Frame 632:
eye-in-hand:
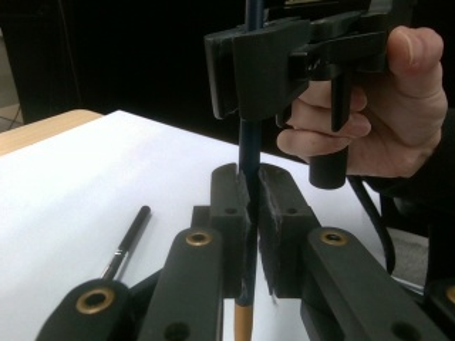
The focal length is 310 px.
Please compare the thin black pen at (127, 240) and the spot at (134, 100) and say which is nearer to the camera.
The thin black pen at (127, 240).
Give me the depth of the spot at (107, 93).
1.410 m.
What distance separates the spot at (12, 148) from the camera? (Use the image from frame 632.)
0.462 m.
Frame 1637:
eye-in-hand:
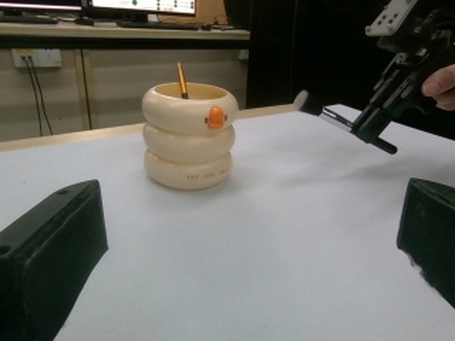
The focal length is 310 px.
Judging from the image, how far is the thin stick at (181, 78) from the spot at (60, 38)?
0.824 m.
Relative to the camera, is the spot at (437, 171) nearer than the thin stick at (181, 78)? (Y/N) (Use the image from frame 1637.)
N.
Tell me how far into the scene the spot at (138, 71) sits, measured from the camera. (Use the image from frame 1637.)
1.542 m.
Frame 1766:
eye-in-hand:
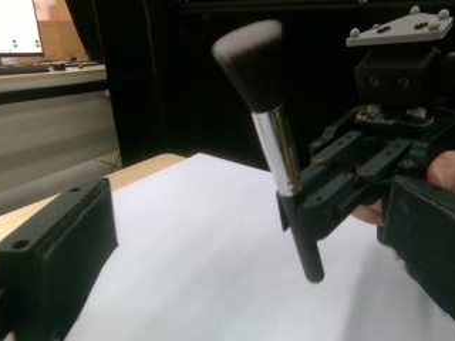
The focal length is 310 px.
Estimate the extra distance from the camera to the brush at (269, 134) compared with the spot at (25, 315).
0.068 m.
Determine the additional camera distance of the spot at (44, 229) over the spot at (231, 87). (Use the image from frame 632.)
0.214 m.
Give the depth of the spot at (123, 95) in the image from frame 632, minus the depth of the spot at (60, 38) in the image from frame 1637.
0.432 m.
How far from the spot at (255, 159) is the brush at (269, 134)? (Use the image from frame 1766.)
1.255 m.
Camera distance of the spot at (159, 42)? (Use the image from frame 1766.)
1.400 m.
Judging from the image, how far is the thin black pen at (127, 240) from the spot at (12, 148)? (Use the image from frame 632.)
0.305 m.
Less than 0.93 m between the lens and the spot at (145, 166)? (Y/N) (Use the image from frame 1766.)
Y.
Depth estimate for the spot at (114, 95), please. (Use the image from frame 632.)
1.404 m.
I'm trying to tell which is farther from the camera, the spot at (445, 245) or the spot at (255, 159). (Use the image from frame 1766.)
The spot at (255, 159).
